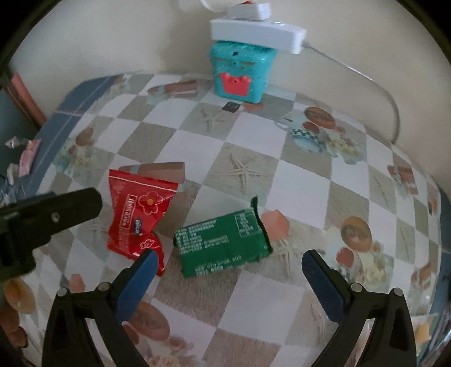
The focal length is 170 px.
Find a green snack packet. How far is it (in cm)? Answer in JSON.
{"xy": [232, 240], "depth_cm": 13.2}
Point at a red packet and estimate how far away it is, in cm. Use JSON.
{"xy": [141, 200], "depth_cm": 12.5}
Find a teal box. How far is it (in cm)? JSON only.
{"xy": [241, 66], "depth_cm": 16.5}
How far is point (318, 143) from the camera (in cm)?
19.9
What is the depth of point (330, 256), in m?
0.149
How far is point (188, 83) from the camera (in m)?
0.247
